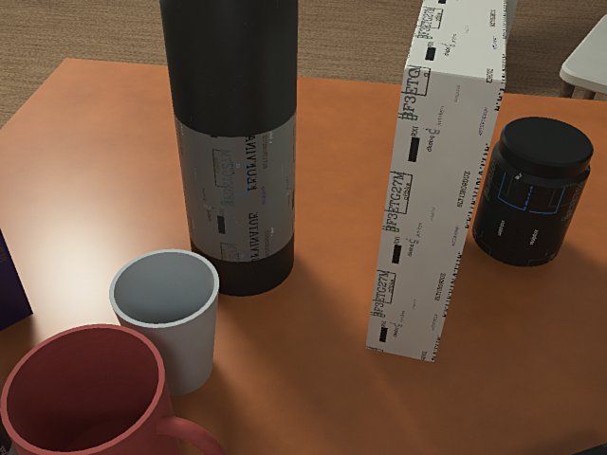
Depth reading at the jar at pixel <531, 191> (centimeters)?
49.5 centimetres, roughly.

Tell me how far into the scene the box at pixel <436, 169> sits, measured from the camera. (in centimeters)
Its depth is about 36.3 centimetres.

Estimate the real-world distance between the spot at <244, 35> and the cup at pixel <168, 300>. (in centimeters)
Around 19.6 centimetres.

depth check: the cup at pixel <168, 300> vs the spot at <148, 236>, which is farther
The spot at <148, 236>.

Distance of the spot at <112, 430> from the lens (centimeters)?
Approximately 42.0 centimetres.

